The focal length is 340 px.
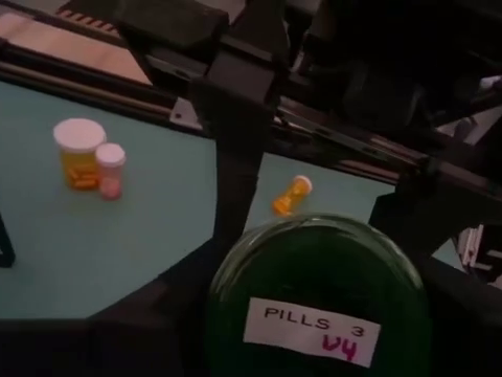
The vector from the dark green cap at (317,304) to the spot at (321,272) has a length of 0.7cm.
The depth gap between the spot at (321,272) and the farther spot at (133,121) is 38.2cm.
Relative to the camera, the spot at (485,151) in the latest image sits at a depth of 12.3cm.
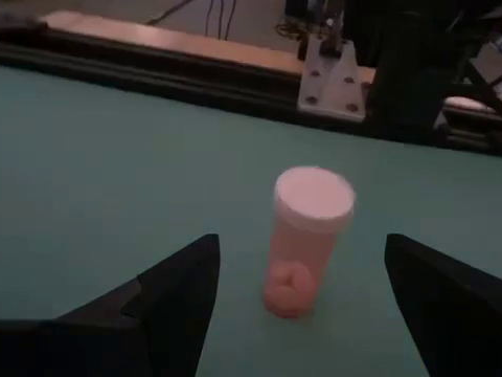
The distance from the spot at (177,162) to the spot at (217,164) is 2.5cm.
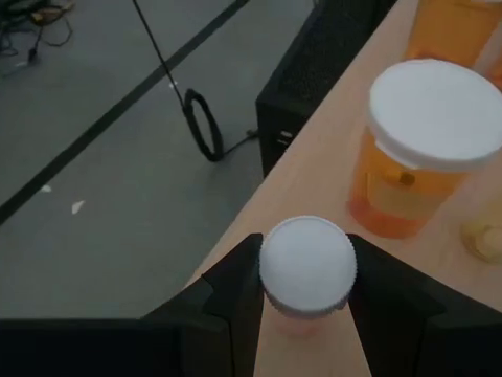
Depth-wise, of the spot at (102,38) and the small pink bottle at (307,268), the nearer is the small pink bottle at (307,268).
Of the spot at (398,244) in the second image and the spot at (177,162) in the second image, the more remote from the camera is the spot at (177,162) in the second image.
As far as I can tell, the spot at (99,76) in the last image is 162.0cm from the camera.
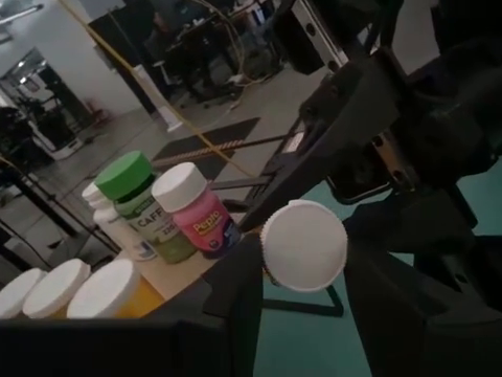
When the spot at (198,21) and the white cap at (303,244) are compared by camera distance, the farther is the spot at (198,21).
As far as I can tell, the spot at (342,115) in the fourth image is 13.1cm from the camera.
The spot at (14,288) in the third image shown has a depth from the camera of 114.3cm.
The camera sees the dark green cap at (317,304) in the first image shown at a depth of 6.9cm.
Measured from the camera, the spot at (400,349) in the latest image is 6.5cm away.
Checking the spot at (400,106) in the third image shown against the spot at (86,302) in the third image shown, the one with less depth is the spot at (400,106) in the third image shown.
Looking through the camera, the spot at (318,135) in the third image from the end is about 24.6cm away.
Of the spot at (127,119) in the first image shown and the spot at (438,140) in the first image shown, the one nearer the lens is the spot at (438,140) in the first image shown.
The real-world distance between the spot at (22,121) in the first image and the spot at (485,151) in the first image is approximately 45.5cm.
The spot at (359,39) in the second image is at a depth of 25.3cm.
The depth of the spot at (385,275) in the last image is 7.3cm.
